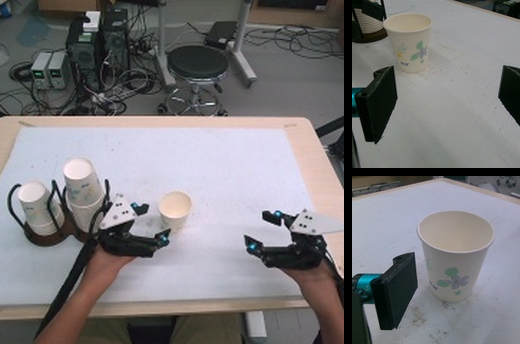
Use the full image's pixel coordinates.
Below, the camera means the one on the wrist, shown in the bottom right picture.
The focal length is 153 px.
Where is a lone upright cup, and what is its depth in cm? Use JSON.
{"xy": [455, 254], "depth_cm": 11.4}
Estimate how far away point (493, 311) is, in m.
0.17
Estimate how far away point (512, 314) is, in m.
0.17
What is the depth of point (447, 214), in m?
0.16
